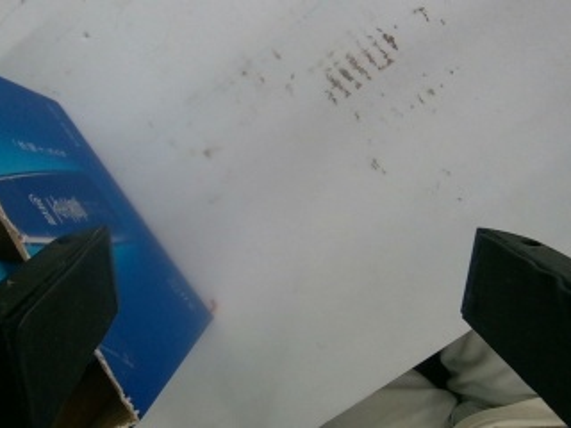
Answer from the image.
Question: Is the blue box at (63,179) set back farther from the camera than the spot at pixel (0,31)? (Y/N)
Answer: N.

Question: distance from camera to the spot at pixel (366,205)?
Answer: 33.9 cm.

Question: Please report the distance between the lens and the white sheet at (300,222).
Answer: 34.0 cm.

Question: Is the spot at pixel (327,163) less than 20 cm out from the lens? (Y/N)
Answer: N.

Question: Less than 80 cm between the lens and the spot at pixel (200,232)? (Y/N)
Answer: Y.

